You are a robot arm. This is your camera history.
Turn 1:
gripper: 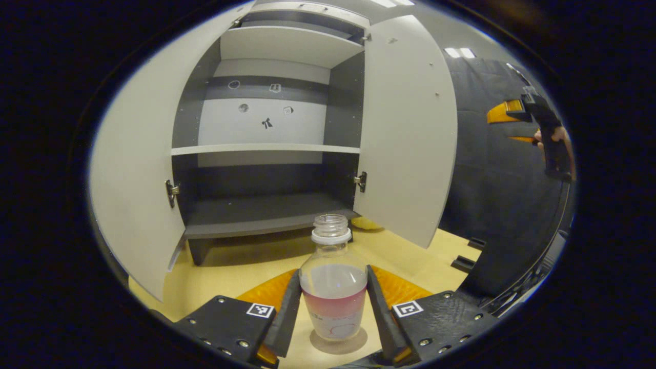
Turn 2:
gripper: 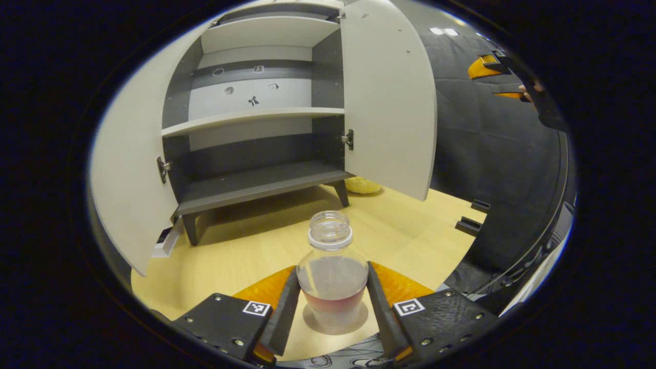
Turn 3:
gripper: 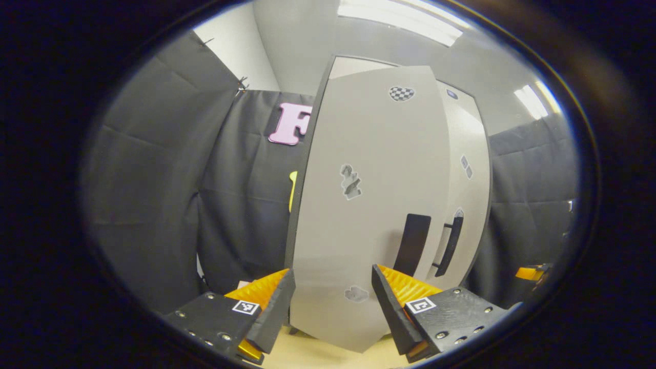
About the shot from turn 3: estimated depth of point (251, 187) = 35 in
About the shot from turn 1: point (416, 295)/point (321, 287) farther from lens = point (321, 287)
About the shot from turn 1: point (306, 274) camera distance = 4 in
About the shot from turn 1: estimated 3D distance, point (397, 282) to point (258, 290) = 4 in
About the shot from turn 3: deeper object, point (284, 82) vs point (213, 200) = point (284, 82)
